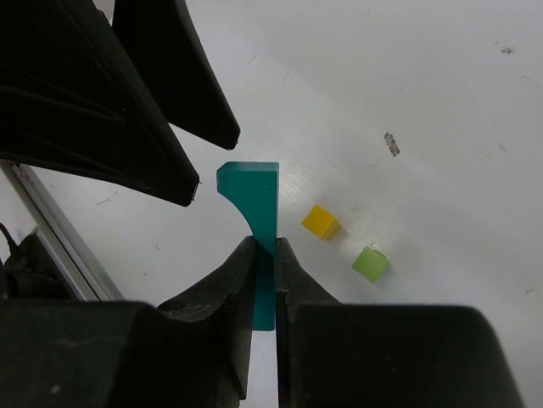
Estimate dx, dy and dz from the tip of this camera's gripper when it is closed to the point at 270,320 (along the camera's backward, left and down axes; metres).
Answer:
(-0.002, -0.002, 0.035)

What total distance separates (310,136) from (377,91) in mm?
99

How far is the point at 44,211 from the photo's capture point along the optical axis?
53.5cm

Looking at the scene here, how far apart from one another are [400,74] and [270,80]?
0.569 feet

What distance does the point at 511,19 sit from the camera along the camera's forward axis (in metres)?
0.386

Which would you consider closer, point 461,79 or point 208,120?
point 208,120

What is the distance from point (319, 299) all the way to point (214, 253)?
37.0 centimetres

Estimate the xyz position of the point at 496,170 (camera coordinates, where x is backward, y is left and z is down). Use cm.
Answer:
(-35.6, -23.5, -3.4)

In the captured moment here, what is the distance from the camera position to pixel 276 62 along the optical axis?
1.544 feet

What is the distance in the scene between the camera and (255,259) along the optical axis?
0.138m

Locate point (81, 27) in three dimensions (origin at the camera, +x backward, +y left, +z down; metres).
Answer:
(-0.093, 0.056, -0.049)

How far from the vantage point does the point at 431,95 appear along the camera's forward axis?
39.5cm

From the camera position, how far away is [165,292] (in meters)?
0.443

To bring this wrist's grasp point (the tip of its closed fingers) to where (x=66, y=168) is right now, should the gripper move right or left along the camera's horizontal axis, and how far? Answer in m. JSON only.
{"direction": "left", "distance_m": 0.068}

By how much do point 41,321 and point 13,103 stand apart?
10.3cm

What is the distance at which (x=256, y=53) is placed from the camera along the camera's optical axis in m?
0.484

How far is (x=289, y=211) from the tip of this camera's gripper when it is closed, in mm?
268

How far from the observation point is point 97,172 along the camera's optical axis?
0.385 feet

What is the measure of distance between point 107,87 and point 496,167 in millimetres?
385

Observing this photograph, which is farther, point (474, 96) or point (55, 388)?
point (474, 96)

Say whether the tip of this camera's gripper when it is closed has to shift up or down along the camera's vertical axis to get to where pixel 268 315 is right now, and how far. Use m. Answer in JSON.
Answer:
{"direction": "down", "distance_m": 0.032}

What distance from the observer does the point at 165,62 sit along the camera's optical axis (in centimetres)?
16.0

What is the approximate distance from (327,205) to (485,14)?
0.298 metres

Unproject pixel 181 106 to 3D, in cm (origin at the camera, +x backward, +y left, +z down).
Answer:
(-16.9, 4.9, -4.8)

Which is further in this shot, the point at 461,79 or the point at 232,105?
the point at 232,105

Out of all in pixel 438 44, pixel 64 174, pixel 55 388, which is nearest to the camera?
pixel 55 388

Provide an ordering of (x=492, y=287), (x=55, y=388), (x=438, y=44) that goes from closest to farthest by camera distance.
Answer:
(x=55, y=388) < (x=492, y=287) < (x=438, y=44)
